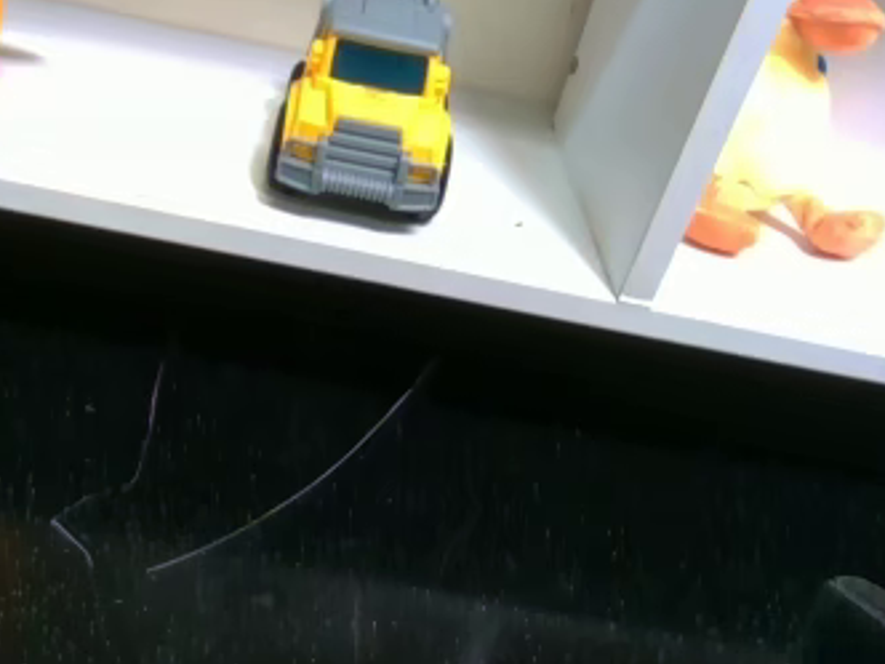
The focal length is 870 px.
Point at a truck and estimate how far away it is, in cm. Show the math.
Position in the image: (361, 92)
Opposite edges: (294, 69), (450, 105)
Span in pixels = sqrt((450 - 294)^2 + (105 - 69)^2) = 160 px
Actual span: about 5.4 cm
Distance from the camera = focal length * actual span / span in pixels = 870 * 5.4 / 160 = 29.4 cm
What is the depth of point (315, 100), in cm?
28.4
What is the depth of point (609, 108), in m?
0.353
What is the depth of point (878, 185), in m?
0.415
